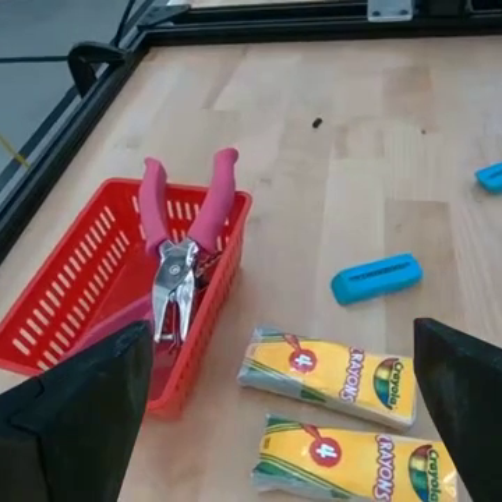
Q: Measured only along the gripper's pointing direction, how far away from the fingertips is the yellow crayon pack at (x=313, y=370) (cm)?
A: About 11.4 centimetres.
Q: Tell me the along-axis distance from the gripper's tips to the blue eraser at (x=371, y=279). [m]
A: 0.175 metres more.
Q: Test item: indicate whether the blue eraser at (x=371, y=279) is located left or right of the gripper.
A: Hmm, right.
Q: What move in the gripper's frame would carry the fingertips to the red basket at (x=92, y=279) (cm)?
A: Using the gripper's own axes, the move from the fingertips to the red basket at (x=92, y=279) is 11.1 centimetres to the left, 6.5 centimetres down and 18.9 centimetres forward.
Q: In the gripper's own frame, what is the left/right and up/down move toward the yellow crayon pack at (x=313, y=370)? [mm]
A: You'd move 30 millimetres to the right and 87 millimetres down.
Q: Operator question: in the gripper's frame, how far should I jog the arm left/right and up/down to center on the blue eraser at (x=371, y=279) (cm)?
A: The in-plane displacement from the gripper axis to the blue eraser at (x=371, y=279) amounts to 7.6 centimetres to the right and 5.9 centimetres down.
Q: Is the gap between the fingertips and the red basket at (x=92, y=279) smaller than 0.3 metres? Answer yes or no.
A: Yes.
